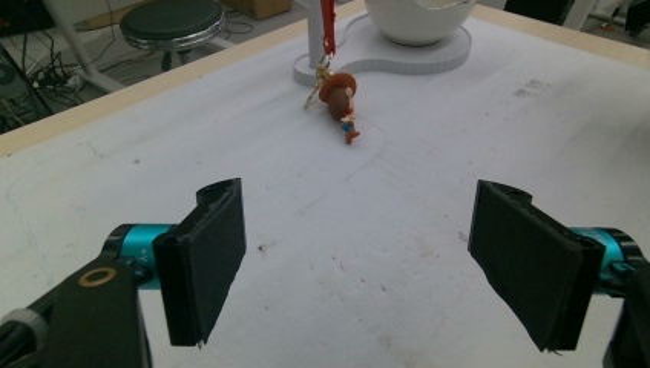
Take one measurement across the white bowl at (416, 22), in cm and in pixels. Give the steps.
Physical span ≈ 10.4 cm
Edge pixels: (373, 23), (462, 23)
Span in the image = 462 - 373 = 89 px
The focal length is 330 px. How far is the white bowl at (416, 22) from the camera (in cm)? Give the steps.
Depth = focal length × physical span / span in the image = 330 × 10.4 / 89 = 38.6 cm
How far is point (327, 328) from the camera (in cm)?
19.8
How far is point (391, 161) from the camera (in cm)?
29.6
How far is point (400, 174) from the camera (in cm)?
28.5
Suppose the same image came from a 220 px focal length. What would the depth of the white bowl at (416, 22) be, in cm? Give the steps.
Depth = focal length × physical span / span in the image = 220 × 10.4 / 89 = 25.7 cm
